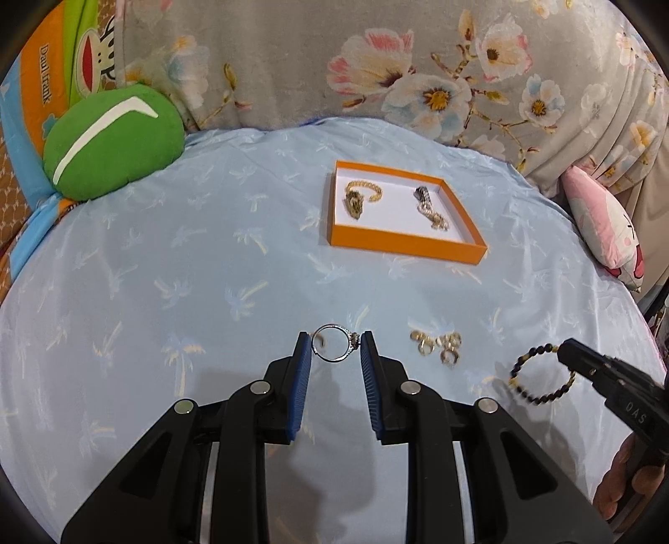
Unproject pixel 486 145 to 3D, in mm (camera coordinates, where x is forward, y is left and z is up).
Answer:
(563, -423, 351)

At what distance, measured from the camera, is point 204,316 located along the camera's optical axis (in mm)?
211

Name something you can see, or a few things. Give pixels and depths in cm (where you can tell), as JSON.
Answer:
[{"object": "orange tray", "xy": [404, 242], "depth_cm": 29.5}, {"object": "thin silver ring", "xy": [333, 348]}]

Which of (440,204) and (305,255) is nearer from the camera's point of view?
(305,255)

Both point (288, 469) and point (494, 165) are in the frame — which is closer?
point (288, 469)

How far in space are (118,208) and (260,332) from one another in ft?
1.17

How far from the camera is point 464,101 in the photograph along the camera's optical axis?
1.525ft

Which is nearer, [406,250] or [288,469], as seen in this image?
[288,469]

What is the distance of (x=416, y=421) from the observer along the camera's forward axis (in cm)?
6.3

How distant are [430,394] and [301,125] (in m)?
0.63

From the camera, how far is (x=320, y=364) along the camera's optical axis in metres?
0.20

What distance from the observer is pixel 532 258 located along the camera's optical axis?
1.174 feet

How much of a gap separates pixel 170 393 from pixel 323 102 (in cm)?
60.5

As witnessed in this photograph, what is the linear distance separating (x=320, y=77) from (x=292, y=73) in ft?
0.20

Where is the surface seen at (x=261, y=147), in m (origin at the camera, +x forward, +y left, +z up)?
(0.464, 0.147, 0.252)

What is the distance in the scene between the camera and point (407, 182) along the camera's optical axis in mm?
447

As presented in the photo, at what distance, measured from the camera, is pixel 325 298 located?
24.5 centimetres

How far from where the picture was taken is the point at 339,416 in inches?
6.61
